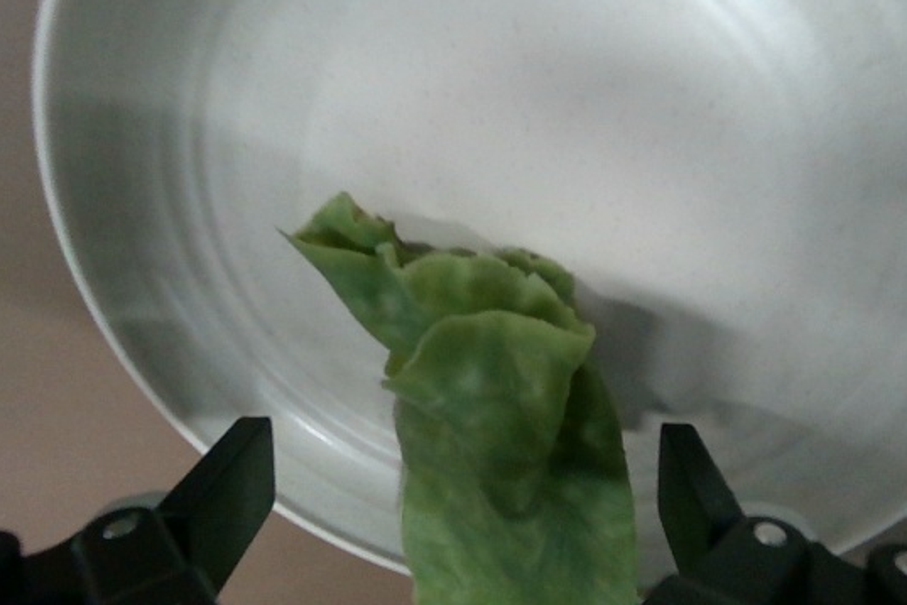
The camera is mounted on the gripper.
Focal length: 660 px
Lateral offset, tool tip to the green wrinkled lettuce leaf at x=515, y=490?
With respect to the gripper tips, the lateral displacement of the green wrinkled lettuce leaf at x=515, y=490 is 1.2 centimeters to the right.
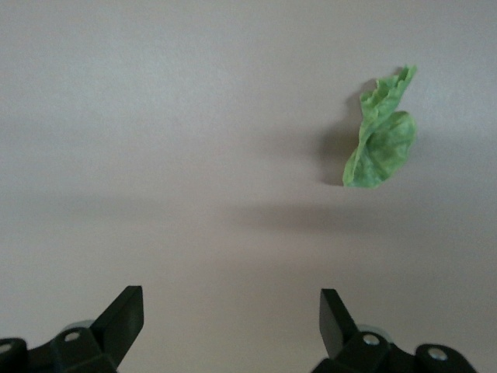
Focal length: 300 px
Lateral offset, tool tip to the green wrinkled lettuce at x=387, y=131?
With respect to the gripper tips, the lateral displacement of the green wrinkled lettuce at x=387, y=131 is 16.4 centimeters to the right.
